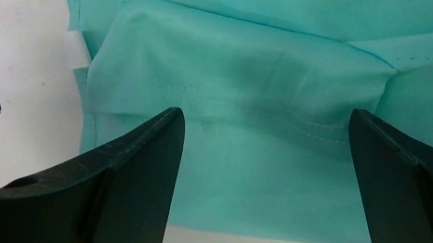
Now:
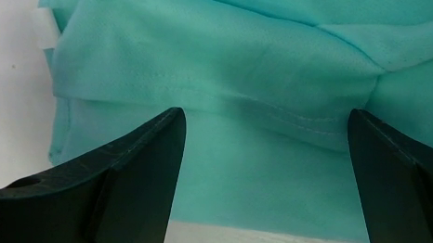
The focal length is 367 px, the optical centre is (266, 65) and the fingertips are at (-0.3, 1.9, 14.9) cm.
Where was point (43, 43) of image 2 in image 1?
[73, 63]
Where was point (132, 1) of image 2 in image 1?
[160, 21]
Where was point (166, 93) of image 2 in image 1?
[193, 104]
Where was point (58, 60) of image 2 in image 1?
[91, 78]
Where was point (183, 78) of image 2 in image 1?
[209, 89]
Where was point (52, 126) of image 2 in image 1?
[79, 140]
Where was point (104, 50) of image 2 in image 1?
[135, 67]
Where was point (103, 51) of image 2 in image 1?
[134, 68]
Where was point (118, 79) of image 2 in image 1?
[147, 93]
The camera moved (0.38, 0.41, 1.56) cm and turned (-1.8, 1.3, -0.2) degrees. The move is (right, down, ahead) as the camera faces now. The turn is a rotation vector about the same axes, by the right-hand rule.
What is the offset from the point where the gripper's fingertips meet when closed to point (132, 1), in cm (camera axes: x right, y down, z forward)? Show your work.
Same point in image 1: (160, 21)
Lens distortion: small
Without the rotation = (160, 21) rotated by (1.8, -1.3, 0.2) degrees = (151, 9)
Parallax in x = 151 - 132 = 19 px
Pixels from centre = 151 - 266 = -115 px
Depth = (focal length * move right - pixels from centre * move ahead) / parallax = (367 * 0.38 - (-115) * 1.56) / 19 = (139.46 - (-179.4)) / 19 = 318.86 / 19 = 16.8 cm
Right of the camera = (x - centre x) * depth / focal length = (132 - 266) * 16.8 / 367 = -6.1 cm
Down from the camera = (y - centre y) * depth / focal length = (1 - 65) * 16.8 / 367 = -2.9 cm
Offset = (right, down, depth) - fingertips = (-6.1, -2.9, 16.8) - (-0.3, 1.9, 14.9) = (-5.8, -4.8, 1.9) cm
Between the fingers? no
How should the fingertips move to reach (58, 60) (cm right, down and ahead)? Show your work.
Same point in image 1: (91, 78)
Lens distortion: small
Without the rotation = (91, 78) rotated by (1.8, -1.3, 0.2) degrees = (81, 66)
Parallax in x = 81 - 58 = 23 px
Pixels from centre = 81 - 266 = -185 px
Depth = (focal length * move right - pixels from centre * move ahead) / parallax = (367 * 0.38 - (-185) * 1.56) / 23 = (139.46 - (-288.6)) / 23 = 428.06 / 23 = 18.6 cm
Right of the camera ≈ -10.7 cm
Down from the camera ≈ -0.2 cm
Offset = (right, down, depth) - fingertips = (-10.7, -0.2, 18.6) - (-0.3, 1.9, 14.9) = (-10.4, -2.1, 3.7) cm
Between the fingers? no
